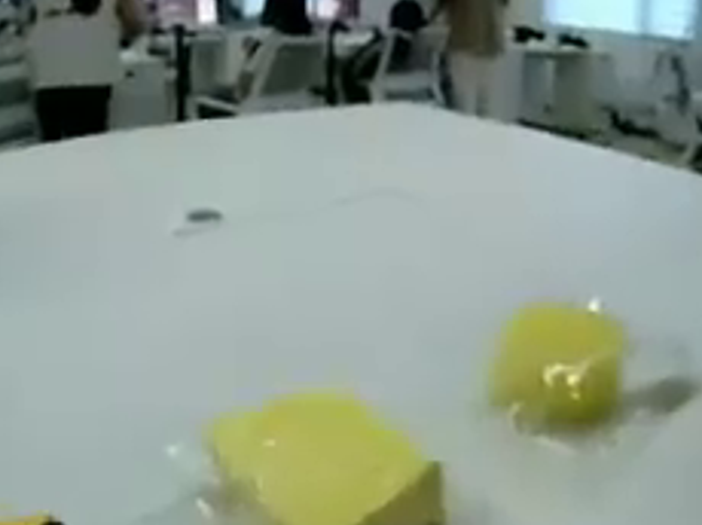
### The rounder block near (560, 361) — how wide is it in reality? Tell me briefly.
Width-wise, the rounder block near (560, 361) comes in at 6.9 centimeters.

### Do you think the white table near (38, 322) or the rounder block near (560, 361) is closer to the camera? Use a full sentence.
From the camera's viewpoint, the closer of the white table near (38, 322) and the rounder block near (560, 361) is the rounder block.

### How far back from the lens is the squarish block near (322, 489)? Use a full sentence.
The distance between the lens and the squarish block near (322, 489) is 23.2 centimeters.

